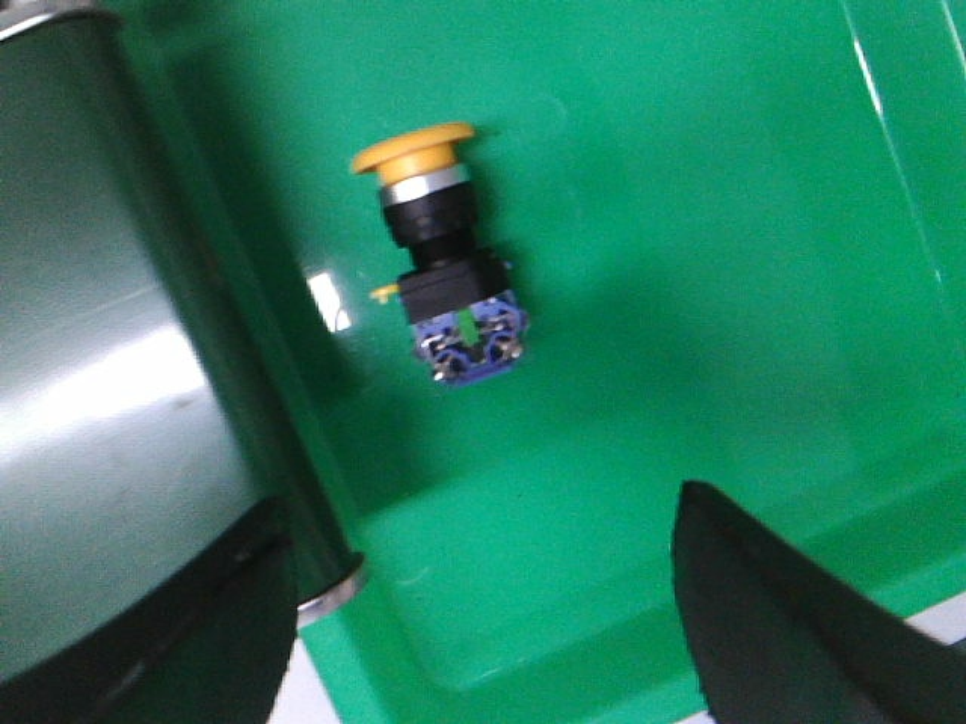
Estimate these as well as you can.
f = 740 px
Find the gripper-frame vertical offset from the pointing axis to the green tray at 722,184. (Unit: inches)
up 1.3 in
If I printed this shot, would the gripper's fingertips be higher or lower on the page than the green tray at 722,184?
lower
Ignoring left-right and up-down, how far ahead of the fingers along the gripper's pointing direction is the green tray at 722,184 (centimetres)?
16.1 cm
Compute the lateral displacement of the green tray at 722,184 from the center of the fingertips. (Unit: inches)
right 3.1 in
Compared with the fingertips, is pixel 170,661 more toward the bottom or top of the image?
bottom
